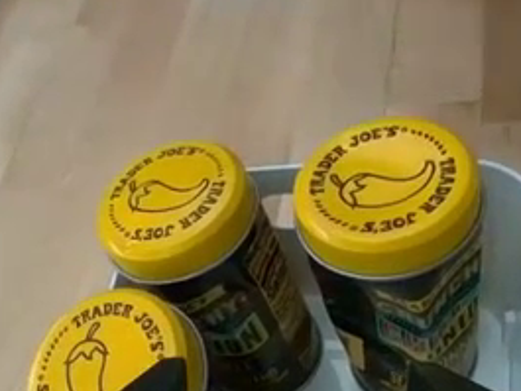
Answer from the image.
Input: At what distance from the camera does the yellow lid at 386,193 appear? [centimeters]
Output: 16.4 cm
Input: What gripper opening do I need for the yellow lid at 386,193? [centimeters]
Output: 4.7 cm
